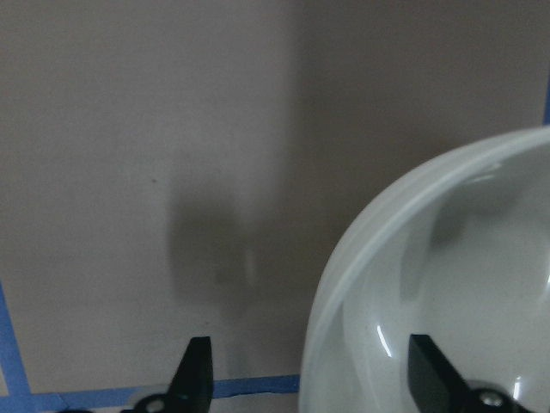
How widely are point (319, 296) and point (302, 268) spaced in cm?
1.4

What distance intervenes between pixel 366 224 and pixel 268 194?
0.042 meters

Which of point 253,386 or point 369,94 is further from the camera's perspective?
point 253,386

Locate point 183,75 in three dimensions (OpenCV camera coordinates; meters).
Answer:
(-0.036, -0.050, 0.151)

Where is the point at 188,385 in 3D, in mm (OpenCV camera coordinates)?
(-26, 52, 117)

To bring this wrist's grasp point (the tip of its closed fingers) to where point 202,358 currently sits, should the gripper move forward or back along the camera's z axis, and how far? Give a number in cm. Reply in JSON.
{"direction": "back", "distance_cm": 2.6}

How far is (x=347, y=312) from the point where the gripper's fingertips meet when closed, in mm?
22

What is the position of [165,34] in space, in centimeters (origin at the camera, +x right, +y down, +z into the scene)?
(-4.1, -6.4, 14.7)

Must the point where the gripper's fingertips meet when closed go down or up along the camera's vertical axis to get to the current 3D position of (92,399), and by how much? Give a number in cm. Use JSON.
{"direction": "down", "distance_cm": 3.2}

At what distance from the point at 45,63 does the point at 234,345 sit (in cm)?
13.9

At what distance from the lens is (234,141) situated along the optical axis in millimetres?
159

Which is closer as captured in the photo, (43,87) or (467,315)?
(43,87)

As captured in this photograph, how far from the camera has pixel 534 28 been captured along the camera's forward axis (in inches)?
6.11

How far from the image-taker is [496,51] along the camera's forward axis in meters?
0.156

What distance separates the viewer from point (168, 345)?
0.181 metres

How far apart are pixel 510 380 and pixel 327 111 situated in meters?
0.140

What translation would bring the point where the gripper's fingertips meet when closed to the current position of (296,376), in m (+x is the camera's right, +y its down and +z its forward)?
(-0.003, 0.023, 0.030)

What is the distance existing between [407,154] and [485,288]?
68 mm

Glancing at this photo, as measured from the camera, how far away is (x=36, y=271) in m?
0.168

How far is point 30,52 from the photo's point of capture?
0.478 feet

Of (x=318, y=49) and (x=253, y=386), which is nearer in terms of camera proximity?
(x=318, y=49)

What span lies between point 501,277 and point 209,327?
130mm

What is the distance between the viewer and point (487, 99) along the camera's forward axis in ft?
0.529

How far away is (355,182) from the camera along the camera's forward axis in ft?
0.548

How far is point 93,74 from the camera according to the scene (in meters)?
0.149
